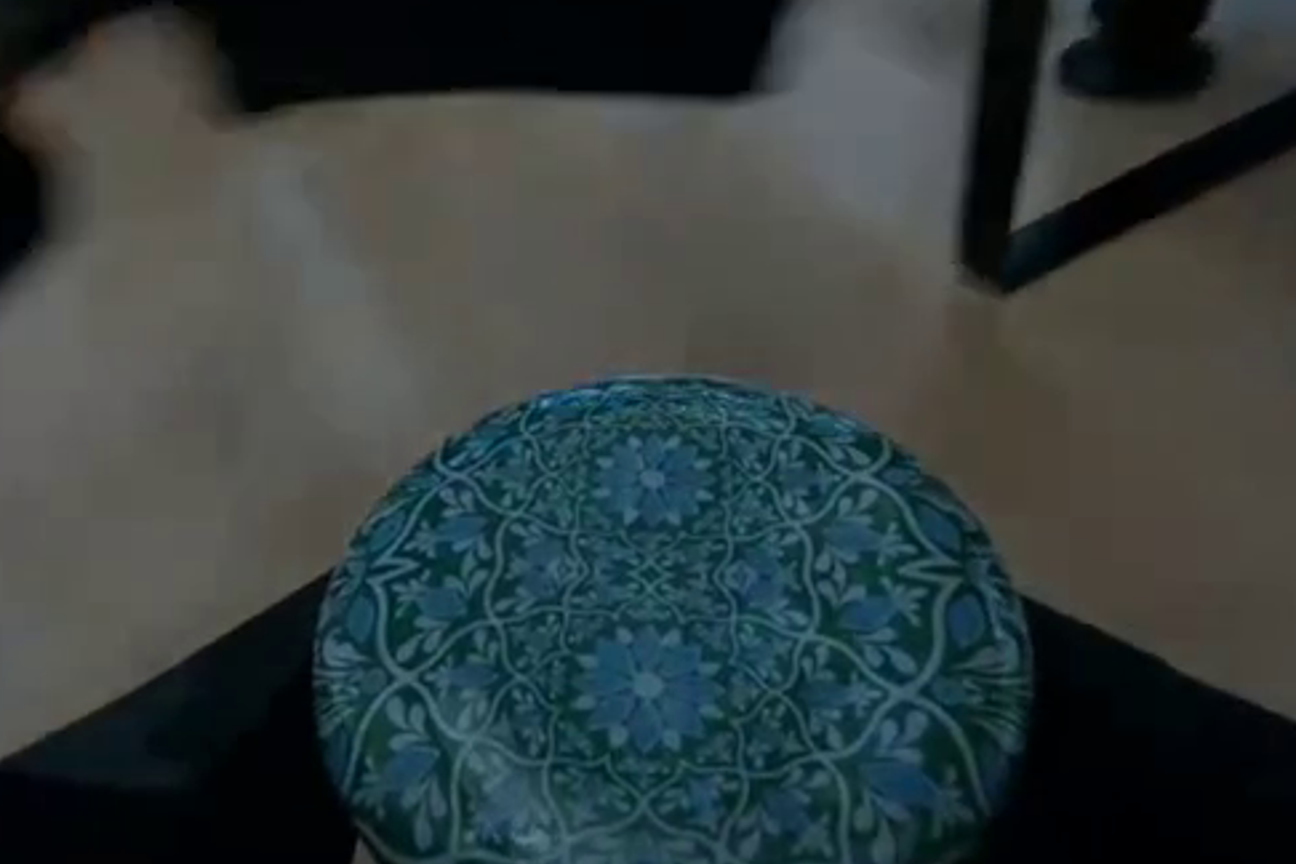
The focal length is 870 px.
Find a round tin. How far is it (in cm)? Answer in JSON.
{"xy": [670, 628], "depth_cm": 7.8}
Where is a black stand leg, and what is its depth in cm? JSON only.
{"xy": [1006, 124], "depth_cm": 18.5}
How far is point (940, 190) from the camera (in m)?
0.185
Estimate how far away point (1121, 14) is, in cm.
21.1
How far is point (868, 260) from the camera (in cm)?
17.5
